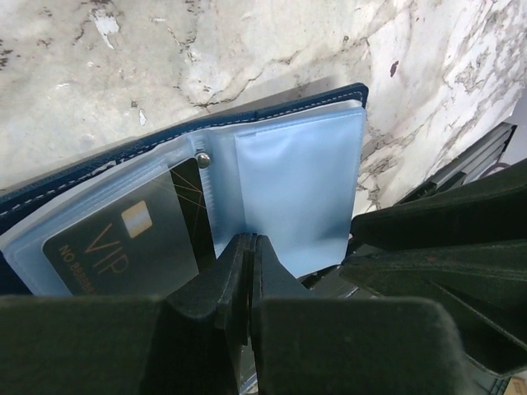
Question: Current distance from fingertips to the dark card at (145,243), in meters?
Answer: 0.053

